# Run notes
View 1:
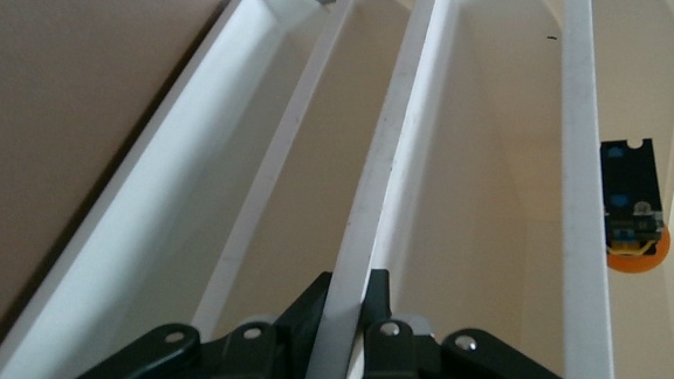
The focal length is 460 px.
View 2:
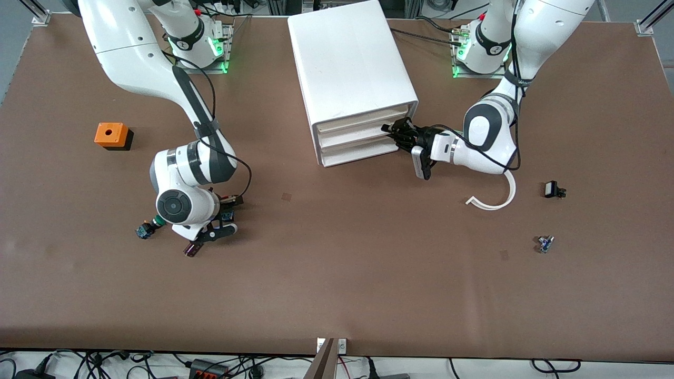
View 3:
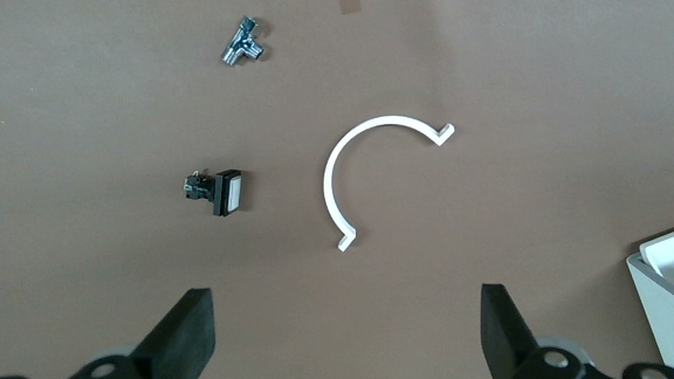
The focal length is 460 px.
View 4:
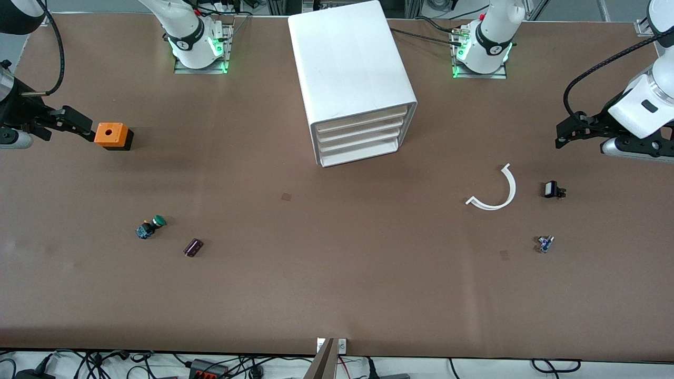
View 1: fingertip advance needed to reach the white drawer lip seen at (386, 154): 1.3 centimeters
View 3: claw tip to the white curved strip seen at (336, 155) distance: 38.0 centimeters
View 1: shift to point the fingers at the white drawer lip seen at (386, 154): right by 1.4 centimeters; up by 5.0 centimeters
